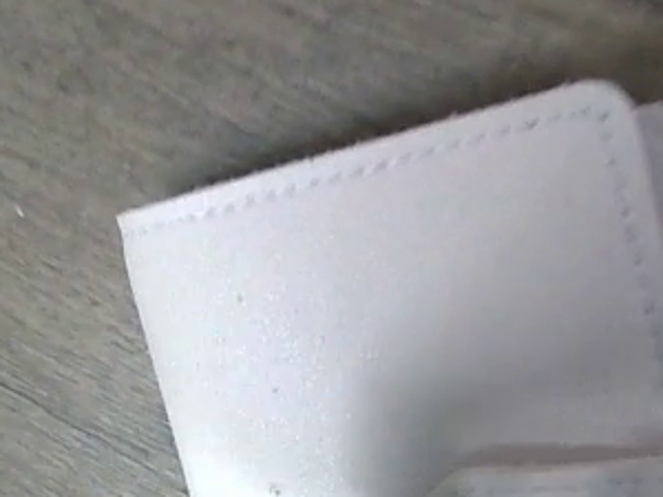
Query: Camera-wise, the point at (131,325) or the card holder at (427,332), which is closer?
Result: The card holder at (427,332) sits closer.
